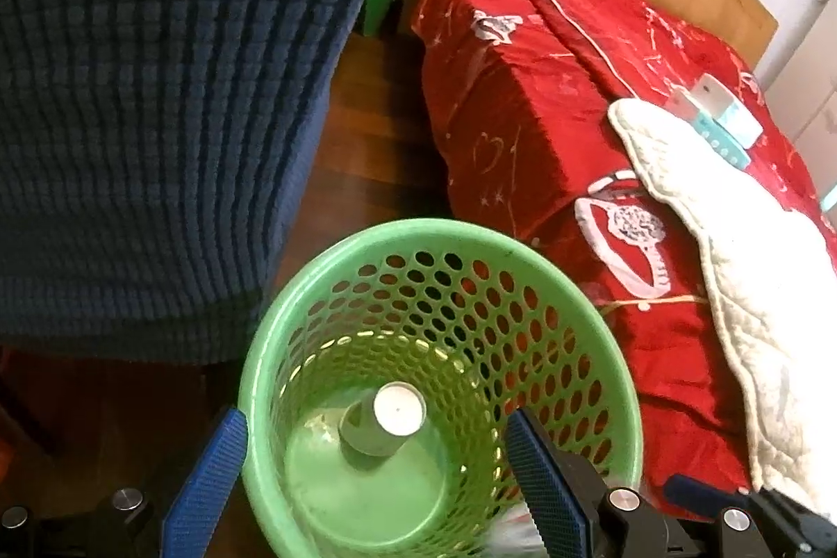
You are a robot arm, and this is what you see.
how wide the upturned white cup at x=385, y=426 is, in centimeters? Just about 5.6 centimeters.
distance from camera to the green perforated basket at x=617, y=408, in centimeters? 26.5 centimeters from the camera.
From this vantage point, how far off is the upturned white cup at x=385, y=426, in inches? Its depth is about 14.7 inches.
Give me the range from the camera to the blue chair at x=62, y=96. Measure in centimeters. Estimated at 8.9 centimeters.
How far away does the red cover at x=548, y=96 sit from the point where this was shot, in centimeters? The camera is 51.1 centimeters from the red cover at x=548, y=96.
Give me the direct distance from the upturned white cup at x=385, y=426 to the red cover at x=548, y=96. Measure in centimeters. I get 47.6 centimeters.
